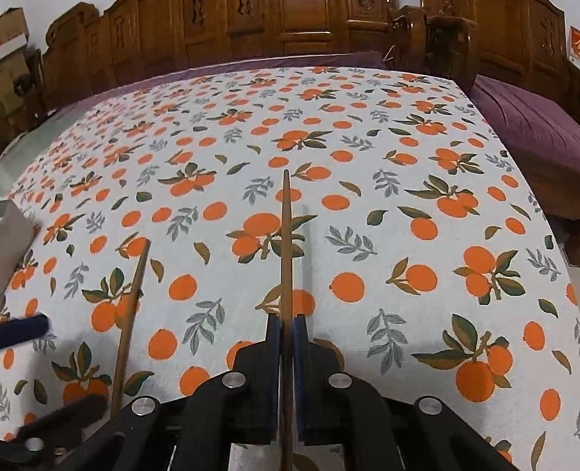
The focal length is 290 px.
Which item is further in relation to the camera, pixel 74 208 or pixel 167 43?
pixel 167 43

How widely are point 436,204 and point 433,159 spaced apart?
0.071 metres

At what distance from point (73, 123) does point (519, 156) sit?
108.9 cm

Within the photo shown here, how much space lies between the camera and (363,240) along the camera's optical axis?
0.199m

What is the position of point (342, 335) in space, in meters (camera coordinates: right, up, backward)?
(0.030, -0.056, -0.154)

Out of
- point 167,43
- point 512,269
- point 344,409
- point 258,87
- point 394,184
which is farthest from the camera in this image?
point 167,43

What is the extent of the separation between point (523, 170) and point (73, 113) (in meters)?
1.837

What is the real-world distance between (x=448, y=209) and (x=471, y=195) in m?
0.036

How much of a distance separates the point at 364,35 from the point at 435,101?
2.565 feet

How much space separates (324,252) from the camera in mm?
195

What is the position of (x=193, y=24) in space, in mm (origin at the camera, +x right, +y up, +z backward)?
(-418, 948, -984)

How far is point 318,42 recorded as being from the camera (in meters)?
0.950

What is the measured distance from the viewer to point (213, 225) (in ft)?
0.732

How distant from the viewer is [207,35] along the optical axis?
3.309ft

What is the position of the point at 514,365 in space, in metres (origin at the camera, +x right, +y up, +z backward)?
(0.136, -0.076, -0.122)

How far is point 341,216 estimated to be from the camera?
21.5 centimetres

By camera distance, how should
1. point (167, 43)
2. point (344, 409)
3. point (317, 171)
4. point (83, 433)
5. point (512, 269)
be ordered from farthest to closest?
point (167, 43)
point (317, 171)
point (512, 269)
point (83, 433)
point (344, 409)

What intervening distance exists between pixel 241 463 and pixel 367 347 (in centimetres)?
9.2

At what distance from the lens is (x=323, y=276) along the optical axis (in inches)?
7.16

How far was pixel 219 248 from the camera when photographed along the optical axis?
0.675ft

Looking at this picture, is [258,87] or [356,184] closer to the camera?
[356,184]

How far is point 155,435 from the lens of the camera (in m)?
0.054

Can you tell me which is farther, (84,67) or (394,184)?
(84,67)
